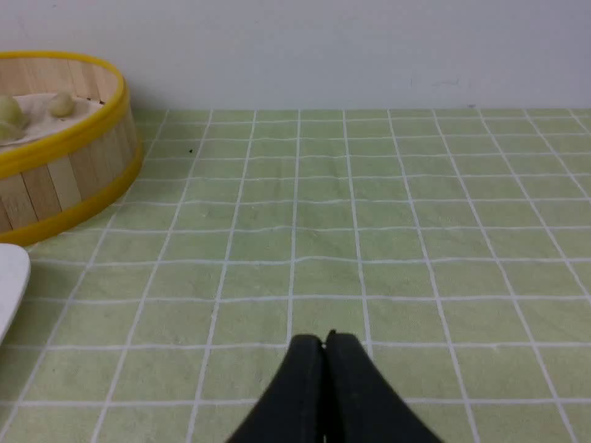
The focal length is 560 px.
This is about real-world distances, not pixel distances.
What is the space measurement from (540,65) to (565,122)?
0.063 m

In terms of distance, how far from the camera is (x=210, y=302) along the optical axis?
35.6 cm

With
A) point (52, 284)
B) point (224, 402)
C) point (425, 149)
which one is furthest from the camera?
point (425, 149)

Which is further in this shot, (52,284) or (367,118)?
(367,118)

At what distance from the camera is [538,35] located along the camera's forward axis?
551 mm

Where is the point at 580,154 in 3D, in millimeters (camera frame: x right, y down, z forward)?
(258, -60, 505)

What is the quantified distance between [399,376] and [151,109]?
0.437 metres

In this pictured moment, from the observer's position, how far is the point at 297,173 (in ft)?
1.616

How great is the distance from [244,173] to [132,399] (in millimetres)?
246

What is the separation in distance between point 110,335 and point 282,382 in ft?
0.879

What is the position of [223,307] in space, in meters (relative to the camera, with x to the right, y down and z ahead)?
(-0.045, 0.055, 0.351)

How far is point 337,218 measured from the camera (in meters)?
0.431

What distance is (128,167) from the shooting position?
18.82 inches

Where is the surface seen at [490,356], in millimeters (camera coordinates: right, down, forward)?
(109, 75, 309)

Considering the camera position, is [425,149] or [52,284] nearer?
[52,284]

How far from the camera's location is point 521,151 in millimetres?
513

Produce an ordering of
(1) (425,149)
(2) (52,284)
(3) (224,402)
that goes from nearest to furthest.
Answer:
1. (3) (224,402)
2. (2) (52,284)
3. (1) (425,149)

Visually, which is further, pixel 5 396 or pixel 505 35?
pixel 505 35

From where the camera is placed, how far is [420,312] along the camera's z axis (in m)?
0.341

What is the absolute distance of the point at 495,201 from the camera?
0.442 meters

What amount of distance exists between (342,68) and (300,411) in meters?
0.535

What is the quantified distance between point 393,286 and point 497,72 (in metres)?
0.322

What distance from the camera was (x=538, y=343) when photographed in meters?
0.316
